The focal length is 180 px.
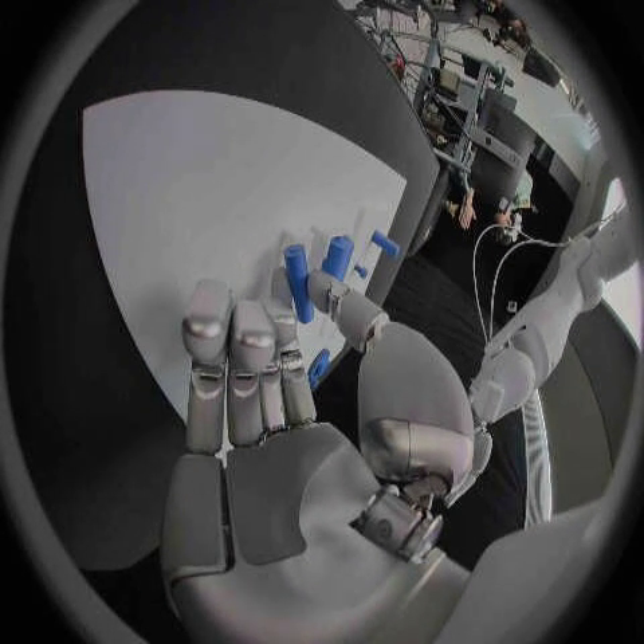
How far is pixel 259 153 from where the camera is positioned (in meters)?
0.080

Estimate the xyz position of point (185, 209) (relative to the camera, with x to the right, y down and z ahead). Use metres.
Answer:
(-0.064, -0.043, 0.067)

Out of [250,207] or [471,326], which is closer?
[250,207]

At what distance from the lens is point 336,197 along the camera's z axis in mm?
147

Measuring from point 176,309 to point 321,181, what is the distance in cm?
12.5

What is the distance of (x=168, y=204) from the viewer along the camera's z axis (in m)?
0.059

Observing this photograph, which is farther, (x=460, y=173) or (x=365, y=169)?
(x=460, y=173)

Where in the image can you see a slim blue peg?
[299,282]

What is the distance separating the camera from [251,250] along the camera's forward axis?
0.113 m

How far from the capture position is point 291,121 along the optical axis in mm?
80

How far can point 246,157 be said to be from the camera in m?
0.076

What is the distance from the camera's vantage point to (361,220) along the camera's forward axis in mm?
200

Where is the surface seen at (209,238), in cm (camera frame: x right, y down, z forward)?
(-6.0, -3.7, 8.6)

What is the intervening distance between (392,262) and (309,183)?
18.11 inches

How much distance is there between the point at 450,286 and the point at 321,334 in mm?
2213

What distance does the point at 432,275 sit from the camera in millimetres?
1884

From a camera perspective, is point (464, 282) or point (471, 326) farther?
point (464, 282)

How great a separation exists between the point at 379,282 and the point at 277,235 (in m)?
0.427
